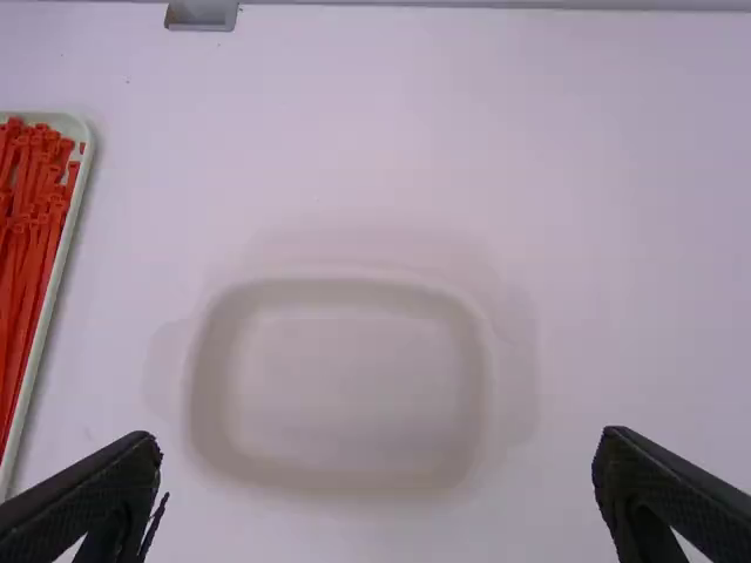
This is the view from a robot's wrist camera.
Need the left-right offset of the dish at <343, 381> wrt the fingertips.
Left by 2.5 cm.
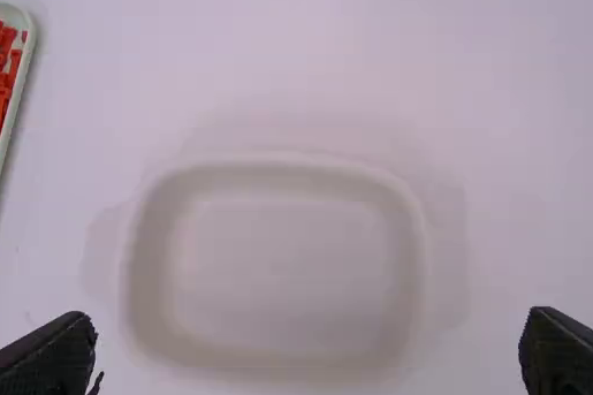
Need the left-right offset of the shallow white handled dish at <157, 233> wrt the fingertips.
Left by 10.4 cm.
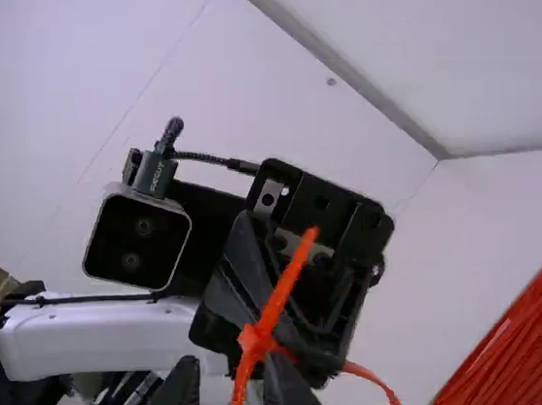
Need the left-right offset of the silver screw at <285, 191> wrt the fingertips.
Right by 2.6 cm.
